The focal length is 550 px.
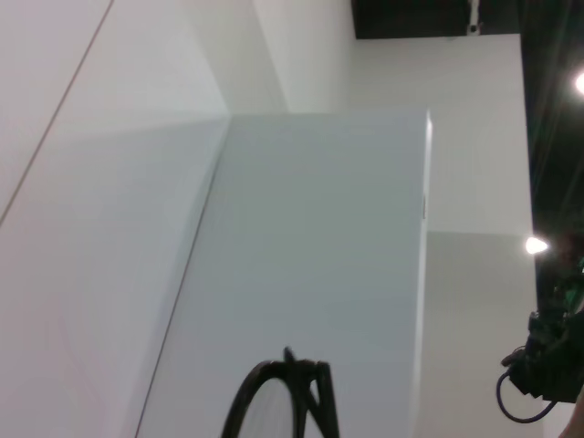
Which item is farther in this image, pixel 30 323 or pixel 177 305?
pixel 177 305

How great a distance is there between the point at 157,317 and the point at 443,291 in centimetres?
104.4

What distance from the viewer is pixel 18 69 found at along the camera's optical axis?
0.565 m

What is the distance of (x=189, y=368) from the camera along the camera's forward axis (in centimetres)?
83.7

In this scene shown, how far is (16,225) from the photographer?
1.867 ft

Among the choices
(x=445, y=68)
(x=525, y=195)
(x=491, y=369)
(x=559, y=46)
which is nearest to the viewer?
(x=491, y=369)

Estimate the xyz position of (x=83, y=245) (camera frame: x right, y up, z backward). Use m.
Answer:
(-0.244, -0.028, -0.675)

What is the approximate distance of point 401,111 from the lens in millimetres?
1034

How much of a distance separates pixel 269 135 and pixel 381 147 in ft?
0.734

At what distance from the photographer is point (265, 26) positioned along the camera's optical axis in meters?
1.357

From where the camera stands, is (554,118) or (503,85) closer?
(503,85)

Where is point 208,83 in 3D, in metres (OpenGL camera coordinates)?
(-0.143, 0.255, -1.028)

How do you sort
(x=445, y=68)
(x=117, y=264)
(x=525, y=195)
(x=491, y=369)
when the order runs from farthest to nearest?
1. (x=445, y=68)
2. (x=525, y=195)
3. (x=491, y=369)
4. (x=117, y=264)

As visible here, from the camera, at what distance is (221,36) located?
1083 millimetres

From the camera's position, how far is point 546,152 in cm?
395.5

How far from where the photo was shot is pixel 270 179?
101.4 centimetres

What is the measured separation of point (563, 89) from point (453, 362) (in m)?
2.644

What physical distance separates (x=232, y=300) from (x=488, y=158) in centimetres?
138.5

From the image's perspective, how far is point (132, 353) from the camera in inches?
31.04

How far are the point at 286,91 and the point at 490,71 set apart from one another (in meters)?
1.100

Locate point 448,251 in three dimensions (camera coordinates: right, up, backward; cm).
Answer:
(50.7, -9.3, -174.1)

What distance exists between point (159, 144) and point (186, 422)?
410 millimetres

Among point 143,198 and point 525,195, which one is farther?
point 525,195
